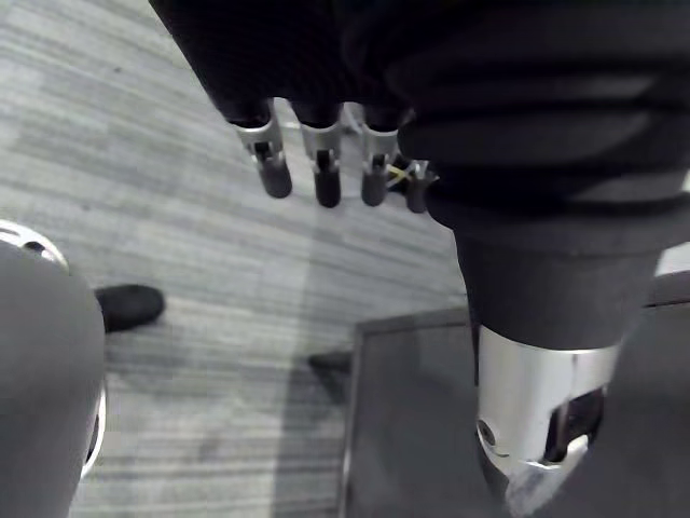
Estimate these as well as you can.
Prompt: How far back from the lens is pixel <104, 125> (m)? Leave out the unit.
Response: 0.553

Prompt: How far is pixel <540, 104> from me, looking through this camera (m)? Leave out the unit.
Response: 0.043

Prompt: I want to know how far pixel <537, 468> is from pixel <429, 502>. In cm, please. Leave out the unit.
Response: 23.4

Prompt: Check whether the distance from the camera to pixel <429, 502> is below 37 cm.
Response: Yes

